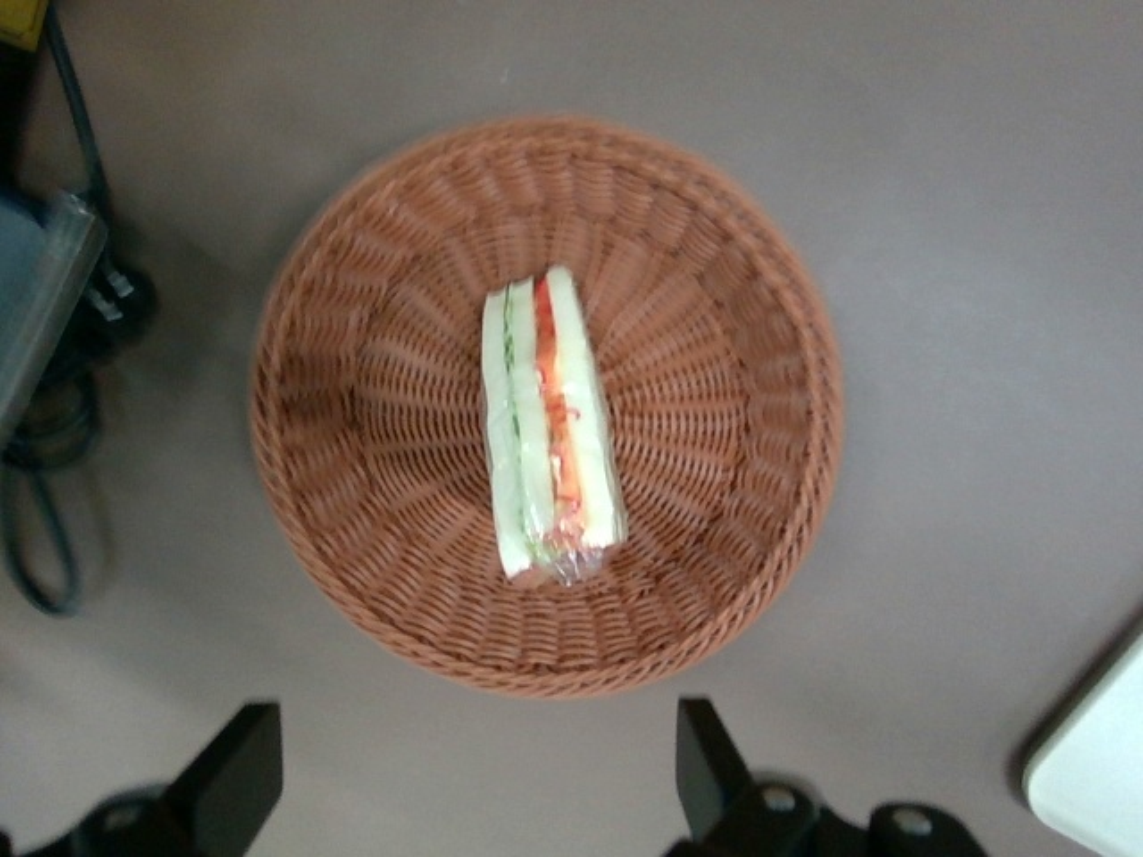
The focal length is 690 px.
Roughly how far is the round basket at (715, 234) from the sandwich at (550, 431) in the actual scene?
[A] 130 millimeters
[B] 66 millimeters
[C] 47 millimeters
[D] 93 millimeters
[A]

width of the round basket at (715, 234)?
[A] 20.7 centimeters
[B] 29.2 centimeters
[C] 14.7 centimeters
[B]

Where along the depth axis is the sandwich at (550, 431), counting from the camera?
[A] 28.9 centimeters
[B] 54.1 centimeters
[A]

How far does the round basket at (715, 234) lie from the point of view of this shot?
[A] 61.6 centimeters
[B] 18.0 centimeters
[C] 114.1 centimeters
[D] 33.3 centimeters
[D]

